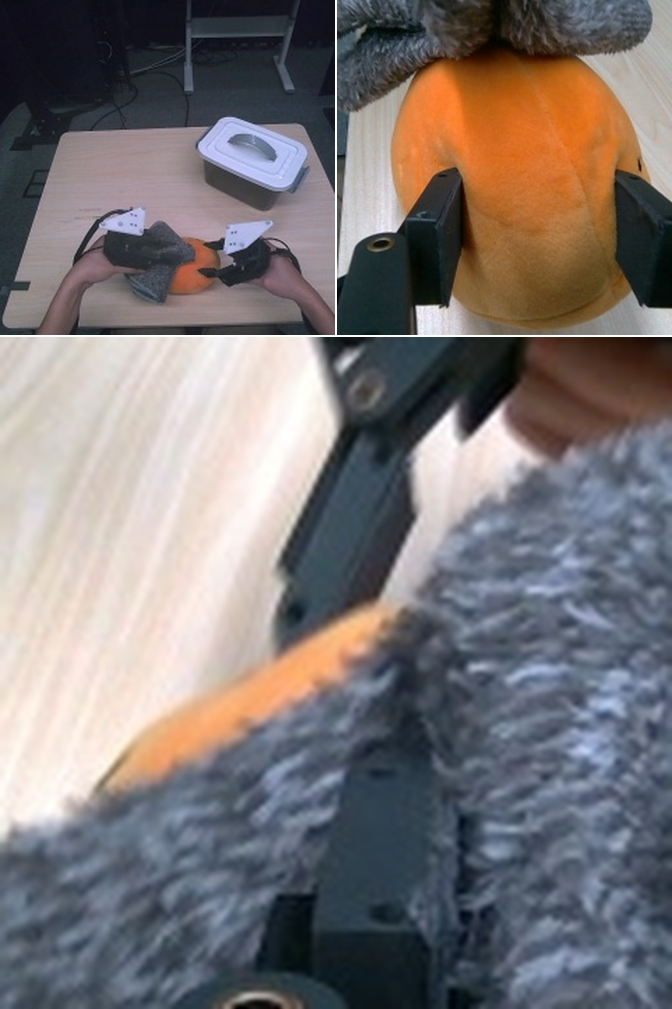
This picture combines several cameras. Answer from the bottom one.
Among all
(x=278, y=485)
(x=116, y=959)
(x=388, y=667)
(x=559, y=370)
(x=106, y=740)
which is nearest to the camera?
(x=116, y=959)

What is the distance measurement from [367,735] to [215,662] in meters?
0.205

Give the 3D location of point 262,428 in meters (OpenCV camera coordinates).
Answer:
(-0.024, -0.084, 0.404)

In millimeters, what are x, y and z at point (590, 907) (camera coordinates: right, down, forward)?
(19, 18, 82)

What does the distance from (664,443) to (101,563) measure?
236mm

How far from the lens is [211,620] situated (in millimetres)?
325

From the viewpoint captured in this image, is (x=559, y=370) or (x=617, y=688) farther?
(x=559, y=370)

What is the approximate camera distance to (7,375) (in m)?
0.411

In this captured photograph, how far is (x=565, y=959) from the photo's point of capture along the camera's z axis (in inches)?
3.17

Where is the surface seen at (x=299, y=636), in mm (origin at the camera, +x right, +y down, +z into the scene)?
(-5, -5, 169)

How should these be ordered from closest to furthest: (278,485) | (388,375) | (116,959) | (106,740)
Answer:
1. (116,959)
2. (388,375)
3. (106,740)
4. (278,485)

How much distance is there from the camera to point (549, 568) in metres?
0.111

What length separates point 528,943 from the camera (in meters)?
0.083

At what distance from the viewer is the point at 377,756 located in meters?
0.104

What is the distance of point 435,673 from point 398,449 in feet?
0.253

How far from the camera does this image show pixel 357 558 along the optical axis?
0.174 metres

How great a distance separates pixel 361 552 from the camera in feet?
0.576

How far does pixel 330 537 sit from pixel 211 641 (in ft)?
0.492

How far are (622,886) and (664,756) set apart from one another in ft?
0.050

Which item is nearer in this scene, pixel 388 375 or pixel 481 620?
pixel 481 620

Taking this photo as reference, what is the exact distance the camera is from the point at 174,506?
14.33 inches

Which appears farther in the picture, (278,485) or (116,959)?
(278,485)
